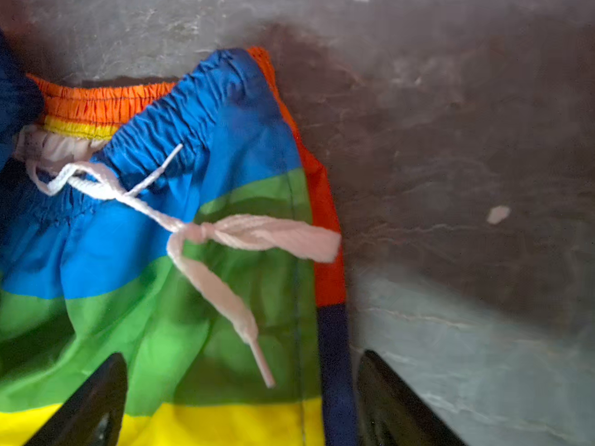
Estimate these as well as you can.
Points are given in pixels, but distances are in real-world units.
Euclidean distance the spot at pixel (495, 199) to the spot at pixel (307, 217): 3.0 inches
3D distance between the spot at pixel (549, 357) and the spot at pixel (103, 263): 6.9 inches
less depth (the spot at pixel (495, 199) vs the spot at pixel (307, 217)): The spot at pixel (307, 217)
